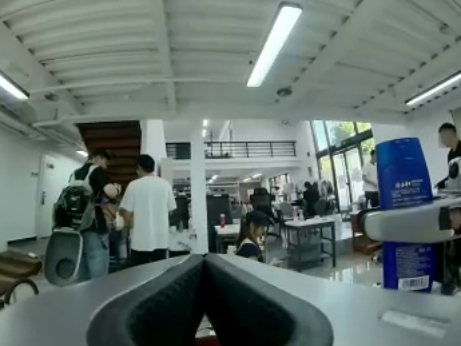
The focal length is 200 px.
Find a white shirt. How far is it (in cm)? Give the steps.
Location: (144, 213)
Opposite edges: (141, 178), (159, 248)
Size in the image = sqrt((159 - 141)^2 + (248 - 178)^2) = 72 px
True size: about 67.9 cm
Depth = focal length * true size / size in the image = 200 * 67.9 / 72 = 188.6 cm
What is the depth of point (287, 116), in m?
3.45
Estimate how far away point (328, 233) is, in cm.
315.4
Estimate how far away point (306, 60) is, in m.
2.37
